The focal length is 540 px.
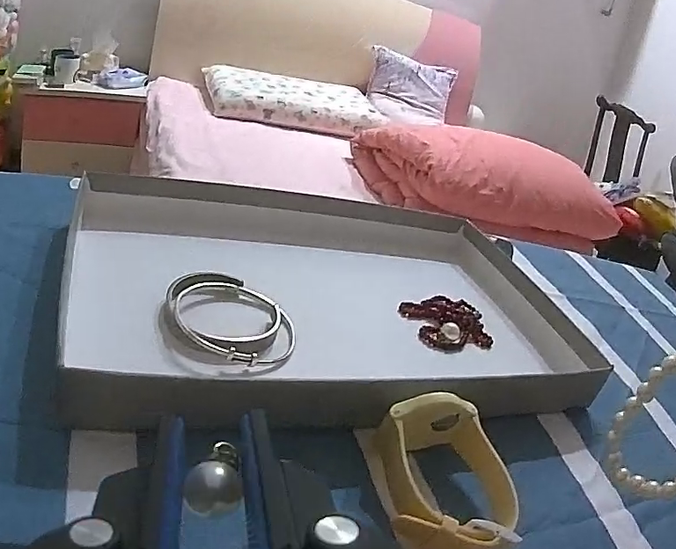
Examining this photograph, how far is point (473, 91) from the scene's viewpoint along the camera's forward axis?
8.250 ft

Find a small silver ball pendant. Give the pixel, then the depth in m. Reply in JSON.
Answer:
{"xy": [213, 486], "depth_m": 0.110}

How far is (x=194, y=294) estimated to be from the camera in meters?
0.313

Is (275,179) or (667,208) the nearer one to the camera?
(275,179)

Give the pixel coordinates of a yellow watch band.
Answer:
[449, 480]

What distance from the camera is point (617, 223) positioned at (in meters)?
1.480

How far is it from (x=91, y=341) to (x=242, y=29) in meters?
2.086

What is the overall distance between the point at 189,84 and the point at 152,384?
6.893 feet

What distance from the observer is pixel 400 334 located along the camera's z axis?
345 mm

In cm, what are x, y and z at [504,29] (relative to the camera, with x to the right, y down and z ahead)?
(91.3, -123.6, 249.9)

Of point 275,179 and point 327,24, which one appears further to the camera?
point 327,24

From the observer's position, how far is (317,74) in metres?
2.233

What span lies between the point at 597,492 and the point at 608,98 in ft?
10.861

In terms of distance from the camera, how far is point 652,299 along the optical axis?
607 millimetres

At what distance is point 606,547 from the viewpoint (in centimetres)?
23.5

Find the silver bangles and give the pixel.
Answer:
[229,322]

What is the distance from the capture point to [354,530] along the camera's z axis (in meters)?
0.077

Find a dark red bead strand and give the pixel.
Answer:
[444,324]

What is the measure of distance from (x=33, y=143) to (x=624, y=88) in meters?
3.187

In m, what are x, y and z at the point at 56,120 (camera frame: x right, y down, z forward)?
(-0.991, -0.579, 1.712)

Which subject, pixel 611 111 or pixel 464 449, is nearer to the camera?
pixel 464 449
